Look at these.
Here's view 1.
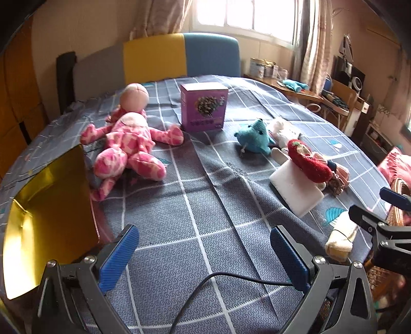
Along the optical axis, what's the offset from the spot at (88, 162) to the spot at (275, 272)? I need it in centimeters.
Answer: -13.3
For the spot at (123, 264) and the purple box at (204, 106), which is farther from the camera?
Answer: purple box at (204, 106)
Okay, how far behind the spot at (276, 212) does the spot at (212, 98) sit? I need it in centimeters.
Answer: 11.5
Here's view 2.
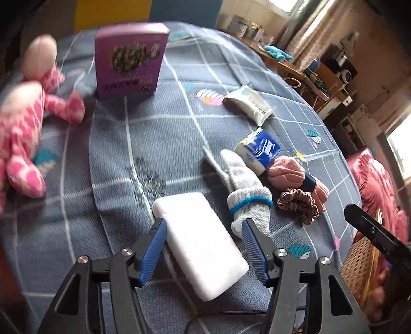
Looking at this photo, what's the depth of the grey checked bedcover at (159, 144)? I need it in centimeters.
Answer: 19.4
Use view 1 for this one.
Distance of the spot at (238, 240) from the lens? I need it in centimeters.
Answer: 19.3
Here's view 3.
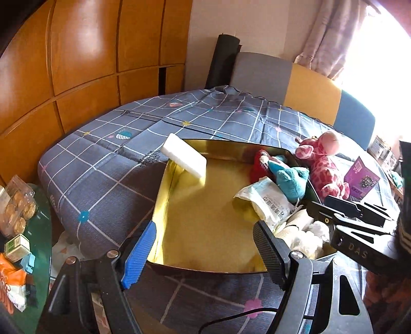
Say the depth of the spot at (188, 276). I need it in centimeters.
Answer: 18.2
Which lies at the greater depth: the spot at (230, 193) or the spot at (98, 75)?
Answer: spot at (98, 75)
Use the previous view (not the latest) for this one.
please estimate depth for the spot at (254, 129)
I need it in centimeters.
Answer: 27.3
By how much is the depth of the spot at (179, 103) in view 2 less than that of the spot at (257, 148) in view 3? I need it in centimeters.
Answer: 11.2
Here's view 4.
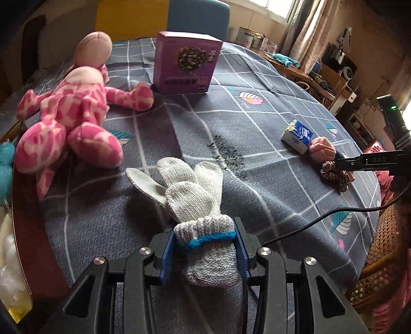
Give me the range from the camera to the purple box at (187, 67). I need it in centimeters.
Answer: 21.4
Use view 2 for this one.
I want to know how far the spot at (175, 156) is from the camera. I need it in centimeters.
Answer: 19.3
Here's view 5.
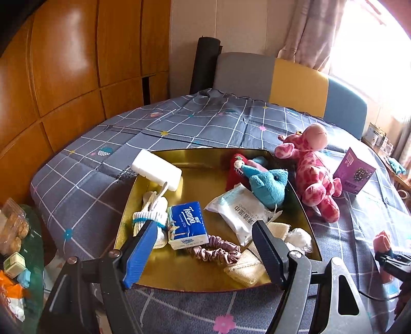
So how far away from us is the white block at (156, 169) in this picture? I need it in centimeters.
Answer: 28.4
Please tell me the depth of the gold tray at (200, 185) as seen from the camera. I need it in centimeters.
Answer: 32.4
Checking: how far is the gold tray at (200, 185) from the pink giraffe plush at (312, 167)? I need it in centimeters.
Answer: 23.1
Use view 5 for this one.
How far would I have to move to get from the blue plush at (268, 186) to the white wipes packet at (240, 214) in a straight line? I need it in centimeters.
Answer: 6.3
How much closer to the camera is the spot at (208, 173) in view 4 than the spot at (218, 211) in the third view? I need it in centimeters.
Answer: 13.4
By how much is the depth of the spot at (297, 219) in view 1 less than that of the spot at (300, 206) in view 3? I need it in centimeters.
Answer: 4.9
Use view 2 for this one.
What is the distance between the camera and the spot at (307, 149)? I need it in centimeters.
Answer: 31.4
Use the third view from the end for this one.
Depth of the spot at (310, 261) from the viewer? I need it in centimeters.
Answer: 6.1
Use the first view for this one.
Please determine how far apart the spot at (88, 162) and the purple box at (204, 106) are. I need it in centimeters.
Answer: 29.9
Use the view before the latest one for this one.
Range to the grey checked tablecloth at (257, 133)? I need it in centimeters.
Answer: 24.4
